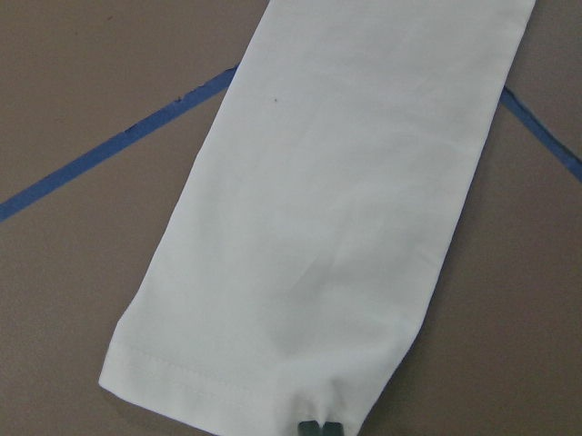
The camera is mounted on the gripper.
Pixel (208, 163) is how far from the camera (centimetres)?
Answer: around 21.0 centimetres
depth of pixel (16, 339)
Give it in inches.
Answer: around 7.5 inches
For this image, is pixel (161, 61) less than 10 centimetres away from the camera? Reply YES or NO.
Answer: NO
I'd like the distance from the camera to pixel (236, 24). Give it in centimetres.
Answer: around 23.7 centimetres
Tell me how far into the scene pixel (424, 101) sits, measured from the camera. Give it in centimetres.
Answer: around 20.7 centimetres
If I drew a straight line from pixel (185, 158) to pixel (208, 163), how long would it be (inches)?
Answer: around 0.5 inches
